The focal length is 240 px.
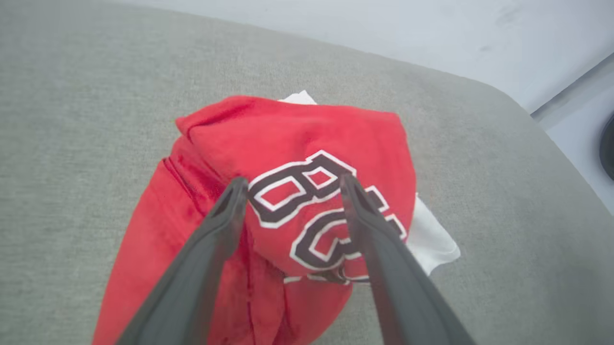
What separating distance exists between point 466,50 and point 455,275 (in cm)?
70.9

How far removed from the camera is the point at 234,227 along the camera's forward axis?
0.272 ft

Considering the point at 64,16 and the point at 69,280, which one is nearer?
the point at 69,280

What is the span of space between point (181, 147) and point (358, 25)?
552 mm

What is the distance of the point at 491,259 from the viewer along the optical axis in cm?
22.0

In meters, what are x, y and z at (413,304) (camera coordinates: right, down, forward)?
(0.026, 0.034, 0.055)

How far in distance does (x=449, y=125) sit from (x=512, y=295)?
215 mm

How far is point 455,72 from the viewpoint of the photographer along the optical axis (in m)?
0.714

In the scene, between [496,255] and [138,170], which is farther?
[496,255]

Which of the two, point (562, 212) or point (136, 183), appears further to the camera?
point (562, 212)

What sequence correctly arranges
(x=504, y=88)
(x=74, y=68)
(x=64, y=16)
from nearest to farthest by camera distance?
(x=74, y=68), (x=64, y=16), (x=504, y=88)

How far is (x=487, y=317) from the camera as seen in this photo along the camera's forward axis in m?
0.190

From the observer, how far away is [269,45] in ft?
1.062

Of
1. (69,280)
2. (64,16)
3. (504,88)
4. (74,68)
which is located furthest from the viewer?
(504,88)

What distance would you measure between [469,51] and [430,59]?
0.121 m

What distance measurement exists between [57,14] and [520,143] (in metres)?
0.677

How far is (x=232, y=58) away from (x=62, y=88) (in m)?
0.160

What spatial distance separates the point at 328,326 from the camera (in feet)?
0.496

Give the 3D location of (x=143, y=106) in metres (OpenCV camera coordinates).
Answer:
(-0.141, -0.051, 0.198)

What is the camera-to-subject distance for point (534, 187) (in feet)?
1.027

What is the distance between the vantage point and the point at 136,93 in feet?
0.670

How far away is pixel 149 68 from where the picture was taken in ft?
0.744

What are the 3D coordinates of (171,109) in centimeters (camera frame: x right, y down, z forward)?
(-11.9, -4.8, 20.3)
